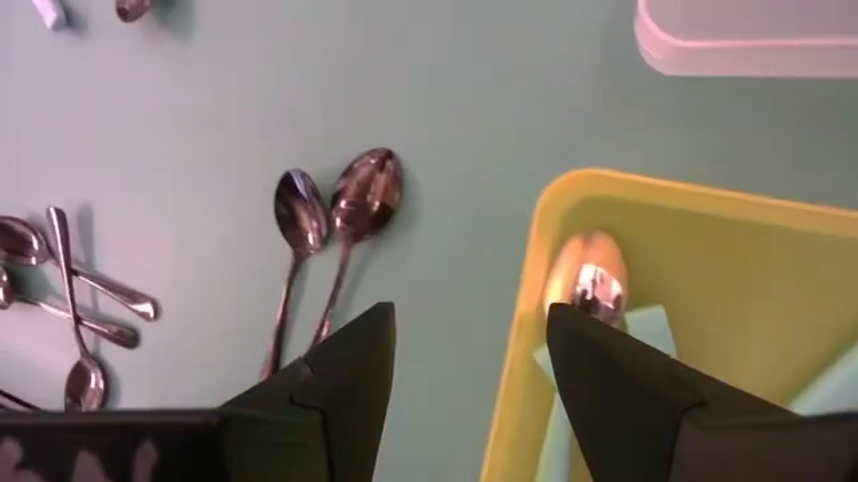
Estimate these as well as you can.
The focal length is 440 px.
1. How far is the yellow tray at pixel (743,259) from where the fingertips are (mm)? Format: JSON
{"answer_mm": 158}
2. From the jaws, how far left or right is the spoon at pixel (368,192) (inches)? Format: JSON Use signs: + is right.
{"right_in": -1.8}
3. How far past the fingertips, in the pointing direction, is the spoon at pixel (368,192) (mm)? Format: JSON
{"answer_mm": 142}
